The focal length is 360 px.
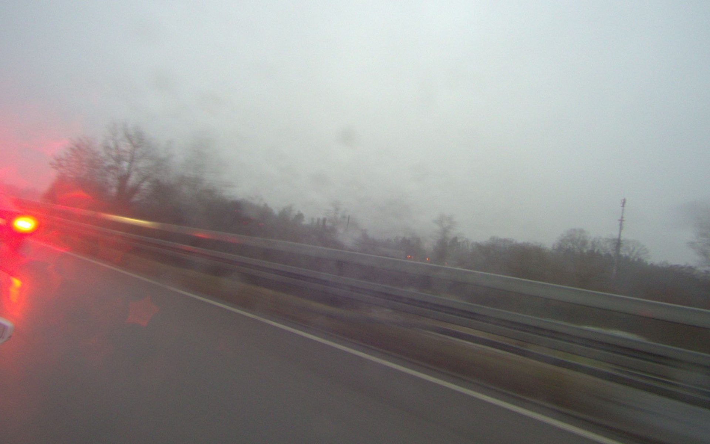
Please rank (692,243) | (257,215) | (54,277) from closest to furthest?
(54,277) < (257,215) < (692,243)

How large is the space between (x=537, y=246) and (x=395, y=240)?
106 feet

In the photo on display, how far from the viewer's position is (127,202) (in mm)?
19732

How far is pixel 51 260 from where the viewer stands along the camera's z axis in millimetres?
8123

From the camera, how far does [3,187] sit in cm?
754

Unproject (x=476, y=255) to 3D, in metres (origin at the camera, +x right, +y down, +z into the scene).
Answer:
(1.64, 0.31, 5.01)

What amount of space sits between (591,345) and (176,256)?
54.3 metres

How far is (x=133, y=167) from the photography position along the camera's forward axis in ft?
126

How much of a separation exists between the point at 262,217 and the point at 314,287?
9377mm

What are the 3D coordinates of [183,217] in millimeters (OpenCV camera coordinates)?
(-6949, -548, 14674)

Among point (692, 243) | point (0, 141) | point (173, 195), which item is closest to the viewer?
point (0, 141)

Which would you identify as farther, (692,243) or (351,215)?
(692,243)

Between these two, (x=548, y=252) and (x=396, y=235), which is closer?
(x=396, y=235)

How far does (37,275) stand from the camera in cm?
797

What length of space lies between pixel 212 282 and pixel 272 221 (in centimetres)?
432

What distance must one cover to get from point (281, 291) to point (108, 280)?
4808 mm

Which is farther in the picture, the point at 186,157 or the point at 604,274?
the point at 604,274

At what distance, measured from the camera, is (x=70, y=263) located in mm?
8064

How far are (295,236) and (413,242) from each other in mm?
4004

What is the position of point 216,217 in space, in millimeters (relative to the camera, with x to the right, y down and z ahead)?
(-5287, -530, 13804)

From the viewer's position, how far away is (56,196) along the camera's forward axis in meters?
13.1

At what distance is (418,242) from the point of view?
38.6ft

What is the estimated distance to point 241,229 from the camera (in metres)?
12.8
